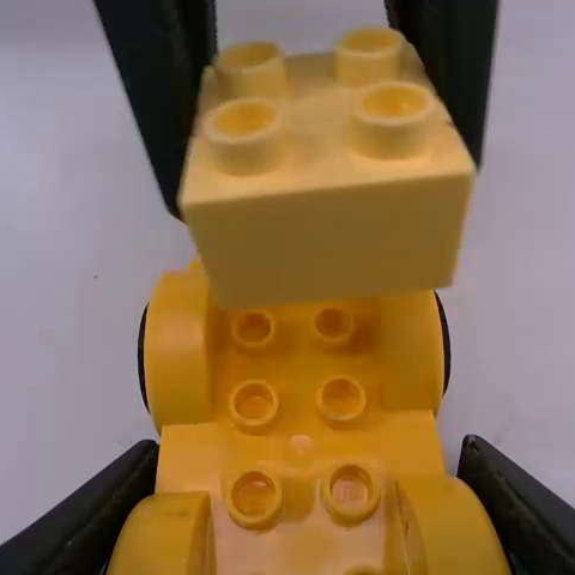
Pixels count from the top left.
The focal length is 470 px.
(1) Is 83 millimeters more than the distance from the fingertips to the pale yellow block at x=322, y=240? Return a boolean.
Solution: true
